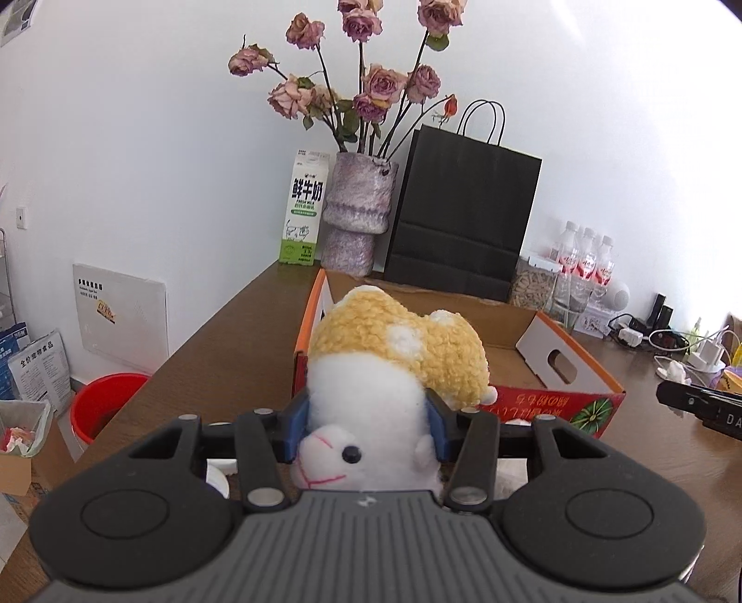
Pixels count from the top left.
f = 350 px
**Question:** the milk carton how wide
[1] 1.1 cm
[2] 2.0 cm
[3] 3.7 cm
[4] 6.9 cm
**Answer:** [4]

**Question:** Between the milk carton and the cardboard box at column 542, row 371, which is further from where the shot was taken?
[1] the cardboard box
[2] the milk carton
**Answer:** [2]

